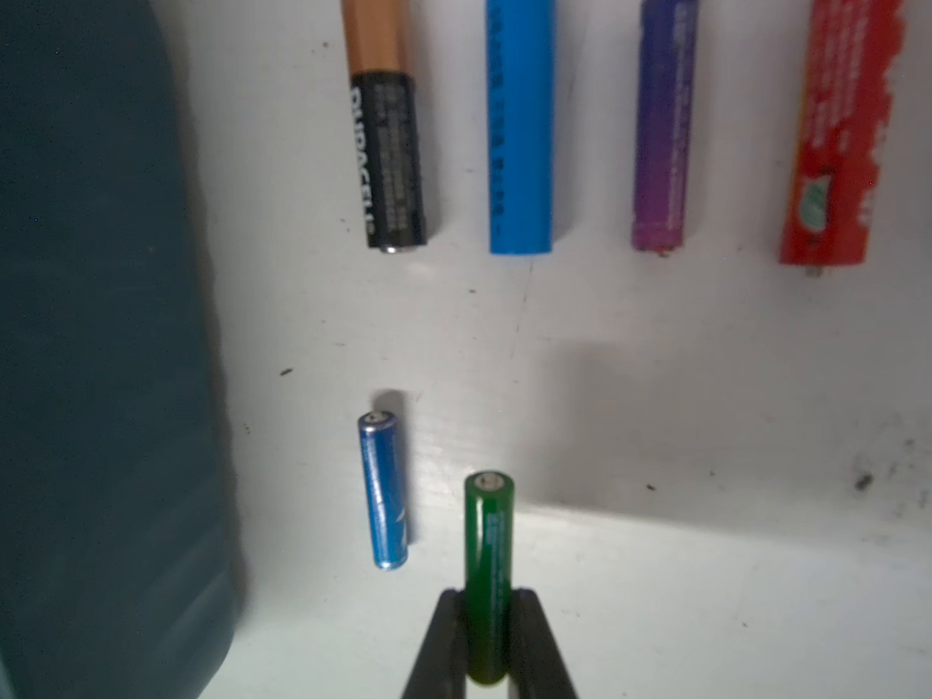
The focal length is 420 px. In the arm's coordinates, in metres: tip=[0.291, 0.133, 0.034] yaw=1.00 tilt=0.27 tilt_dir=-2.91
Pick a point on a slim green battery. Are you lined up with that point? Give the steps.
Slim green battery: pixel (487, 540)
Spot straight below the gripper: (478, 614)
Error right in the image ≈ 0.003 m
Error up in the image ≈ 0.023 m
Image right, in the arm's axes = (cos(yaw), sin(yaw)) = (cos(1.00), sin(1.00)) = (0.540, 0.841)
Image up, in the arm's axes = (-sin(yaw), cos(yaw)) = (-0.841, 0.540)
Move = error right × image right + error up × image up = 0.003 × (0.540, 0.841) + 0.023 × (-0.841, 0.540) = (-0.018, 0.015) m
New position = tip + move = (0.291, 0.133) + (-0.018, 0.015) = (0.273, 0.148) m
Distance to move = √((-0.018)² + 0.015²) = 0.023 m
Lined up (within 0.02 m)? 0.023 ≥ 0.02, so no
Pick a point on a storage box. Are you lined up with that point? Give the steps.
Storage box: pixel (39, 324)
Spot straight below the gripper: (478, 614)
Error right in the image ≈ -0.077 m
Error up in the image ≈ 0.062 m
Image right, in the arm's axes = (cos(yaw), sin(yaw)) = (cos(1.00), sin(1.00)) = (0.540, 0.841)
Image up, in the arm's axes = (-sin(yaw), cos(yaw)) = (-0.841, 0.540)
Move = error right × image right + error up × image up = -0.077 × (0.540, 0.841) + 0.062 × (-0.841, 0.540) = (-0.094, -0.031) m
New position = tip + move = (0.291, 0.133) + (-0.094, -0.031) = (0.197, 0.102) m
Distance to move = √((-0.094)² + (-0.031)²) = 0.099 m
Lined up (within 0.02 m)? 0.099 ≥ 0.02, so no
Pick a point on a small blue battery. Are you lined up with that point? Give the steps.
Small blue battery: pixel (384, 494)
Spot straight below the gripper: (478, 614)
Error right in the image ≈ -0.029 m
Error up in the image ≈ 0.014 m
Image right, in the arm's axes = (cos(yaw), sin(yaw)) = (cos(1.00), sin(1.00)) = (0.540, 0.841)
Image up, in the arm's axes = (-sin(yaw), cos(yaw)) = (-0.841, 0.540)
Move = error right × image right + error up × image up = -0.029 × (0.540, 0.841) + 0.014 × (-0.841, 0.540) = (-0.027, -0.017) m
New position = tip + move = (0.291, 0.133) + (-0.027, -0.017) = (0.264, 0.116) m
Distance to move = √((-0.027)² + (-0.017)²) = 0.032 m
Lined up (within 0.02 m)? 0.032 ≥ 0.02, so no
